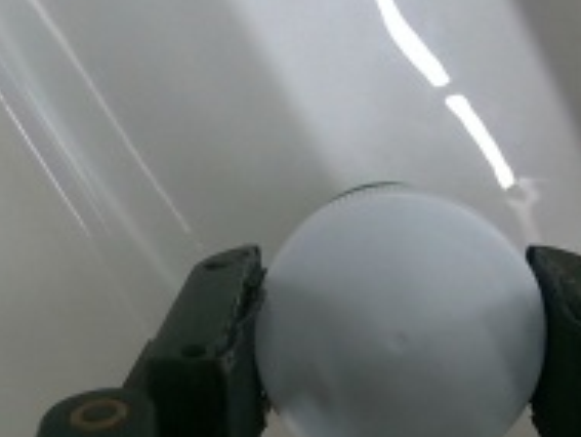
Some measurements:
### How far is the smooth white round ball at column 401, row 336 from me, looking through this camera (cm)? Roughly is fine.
9

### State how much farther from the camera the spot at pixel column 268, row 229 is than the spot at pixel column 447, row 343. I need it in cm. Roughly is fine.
9

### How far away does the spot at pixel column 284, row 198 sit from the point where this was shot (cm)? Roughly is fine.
18

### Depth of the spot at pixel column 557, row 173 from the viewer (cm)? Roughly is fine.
18

